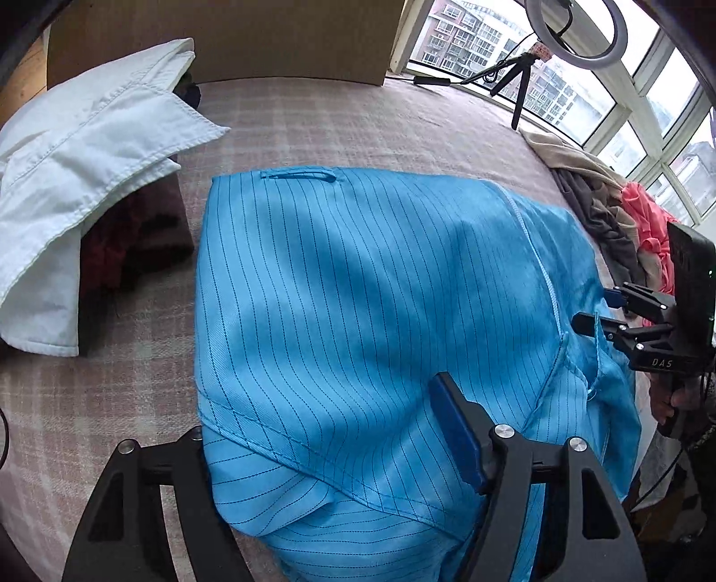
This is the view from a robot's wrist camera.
Query: How far is the spot at pixel 150,136 from me, looking through this camera? Report lengths in cm. Round it. Answer in a sentence.
Result: The picture puts the spot at pixel 150,136 at a depth of 8 centimetres.
Query: Which of the spot at pixel 425,399 and the plaid-covered bed at 336,121 is the camera farther from? Answer in a sentence.
Result: Between the plaid-covered bed at 336,121 and the spot at pixel 425,399, the one that lies farther from the camera is the plaid-covered bed at 336,121.
Query: distance camera the spot at pixel 586,283
Report lengths in cm. Round it. Tell me briefly.
Result: The depth of the spot at pixel 586,283 is 15 centimetres.
Query: Checking: how far is the spot at pixel 400,244 from my camera right now? Report lengths in cm. Round it. Answer in a sentence.
Result: The range from the camera to the spot at pixel 400,244 is 11 centimetres.
Query: Report the depth value at the spot at pixel 360,165. Report lengths in cm. Round it. Answer in a sentence.
Result: The spot at pixel 360,165 has a depth from the camera of 22 centimetres.
Query: Judging from the image, how far is the spot at pixel 400,244 from the plaid-covered bed at 336,121? Report lengths in cm. Round it. Answer in a sentence.
Result: Measured in 3D, the distance from the spot at pixel 400,244 to the plaid-covered bed at 336,121 is 22 centimetres.
Query: Guess how far the spot at pixel 398,521 is from the lens. Report lengths in cm. Round it. Answer in a sentence.
Result: The spot at pixel 398,521 appears at a camera distance of 8 centimetres.
Query: please estimate depth for the spot at pixel 299,261
Report lengths in cm. Round it. Answer in a sentence.
Result: The camera's distance to the spot at pixel 299,261 comes out to 10 centimetres.
